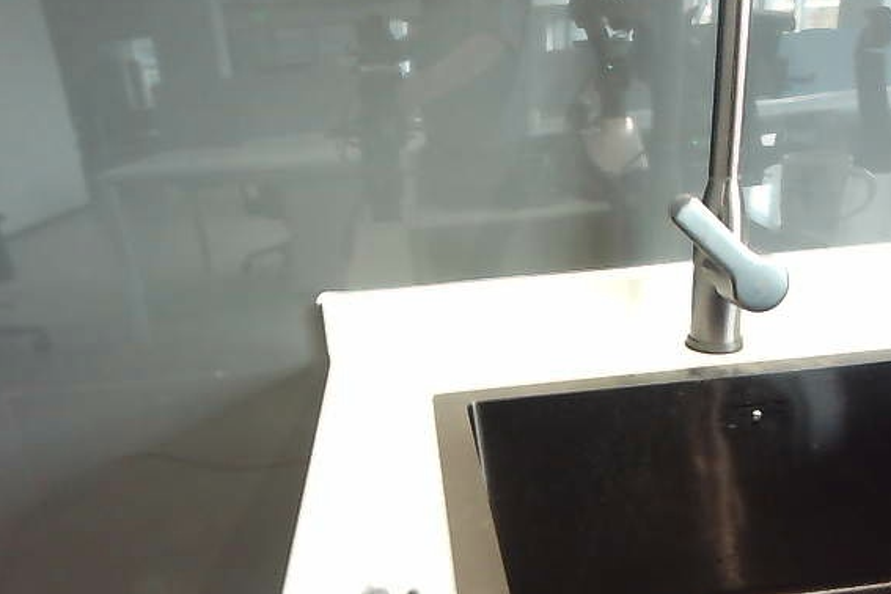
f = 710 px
Right or left: which direction should I push the mug to close its gap with the photo's centre line?
left
Taking image rows numbered from the bottom, is the row of the mug minus the row of the steel faucet negative or positive?
positive
Would cropping away the right half of the photo leave the steel faucet in it?
no
If the camera pans right, will the mug drift toward the middle of the frame?
yes
